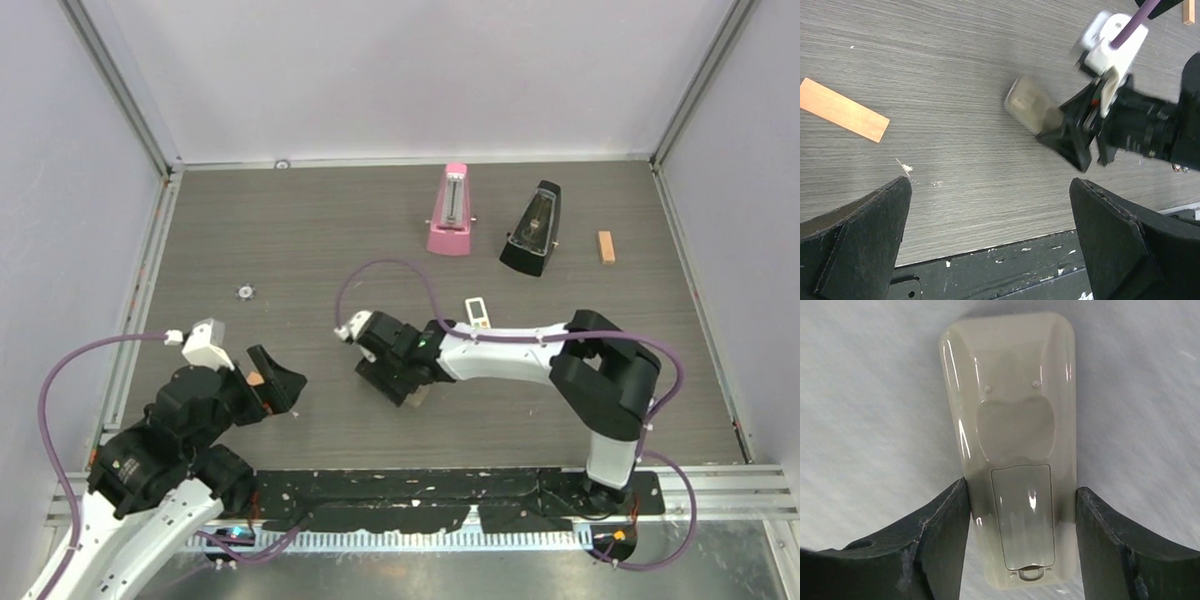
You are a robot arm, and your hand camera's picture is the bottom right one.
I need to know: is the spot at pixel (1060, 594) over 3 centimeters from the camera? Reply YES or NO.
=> YES.
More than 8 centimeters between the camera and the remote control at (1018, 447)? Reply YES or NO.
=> YES.
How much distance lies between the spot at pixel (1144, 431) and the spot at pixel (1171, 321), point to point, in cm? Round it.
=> About 5 centimeters.
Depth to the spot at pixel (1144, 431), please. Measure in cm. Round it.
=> About 14 centimeters.
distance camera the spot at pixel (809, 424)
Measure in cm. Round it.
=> About 14 centimeters.
